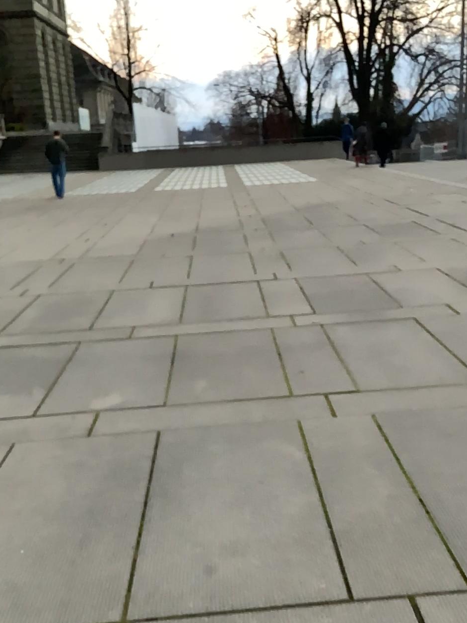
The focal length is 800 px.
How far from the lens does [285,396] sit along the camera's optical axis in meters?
4.59

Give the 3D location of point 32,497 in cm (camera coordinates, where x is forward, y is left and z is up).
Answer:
(351, 88, -82)

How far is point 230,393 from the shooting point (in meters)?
4.72

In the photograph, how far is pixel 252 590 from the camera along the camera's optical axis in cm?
266

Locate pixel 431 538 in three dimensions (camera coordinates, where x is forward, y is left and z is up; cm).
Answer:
(290, -74, -85)

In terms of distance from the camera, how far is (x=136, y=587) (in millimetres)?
2731

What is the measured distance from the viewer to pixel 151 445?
13.2 ft

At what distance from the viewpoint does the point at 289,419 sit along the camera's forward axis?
13.9ft

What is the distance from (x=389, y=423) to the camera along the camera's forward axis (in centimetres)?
408

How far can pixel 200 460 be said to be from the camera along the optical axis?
380 cm

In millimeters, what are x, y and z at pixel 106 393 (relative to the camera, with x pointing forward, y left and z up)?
(4863, 768, -503)

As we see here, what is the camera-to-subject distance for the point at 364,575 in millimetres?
2689
